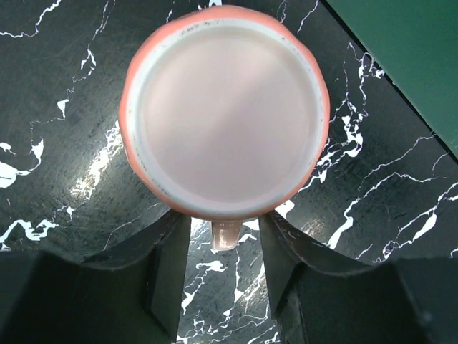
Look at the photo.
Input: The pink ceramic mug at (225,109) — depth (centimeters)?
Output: 10.1 centimeters
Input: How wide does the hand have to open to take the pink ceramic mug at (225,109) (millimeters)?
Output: 77 millimeters
